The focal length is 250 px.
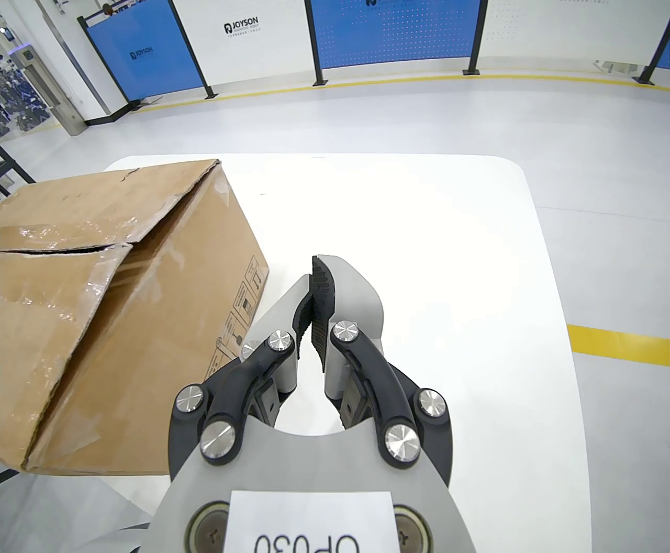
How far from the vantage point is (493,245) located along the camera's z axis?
310mm

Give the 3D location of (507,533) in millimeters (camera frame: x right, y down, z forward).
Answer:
(140, 186, 157)

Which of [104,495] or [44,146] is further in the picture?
[44,146]

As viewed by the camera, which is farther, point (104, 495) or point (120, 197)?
point (104, 495)

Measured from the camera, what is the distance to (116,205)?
0.198 m

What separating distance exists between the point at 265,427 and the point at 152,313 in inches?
5.49

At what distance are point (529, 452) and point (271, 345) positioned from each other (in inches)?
9.62

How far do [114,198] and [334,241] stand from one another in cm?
25.0

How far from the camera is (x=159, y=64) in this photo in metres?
2.805

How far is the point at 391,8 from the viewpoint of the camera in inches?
74.60

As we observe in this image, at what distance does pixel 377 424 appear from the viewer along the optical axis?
0.205 ft

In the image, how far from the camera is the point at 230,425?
61mm

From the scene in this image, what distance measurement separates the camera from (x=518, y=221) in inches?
12.78

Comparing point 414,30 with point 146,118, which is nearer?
point 414,30

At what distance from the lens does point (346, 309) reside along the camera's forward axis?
94 millimetres

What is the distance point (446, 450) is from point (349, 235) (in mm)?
323

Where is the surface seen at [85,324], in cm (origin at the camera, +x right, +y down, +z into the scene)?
(-11.8, 2.6, 12.8)
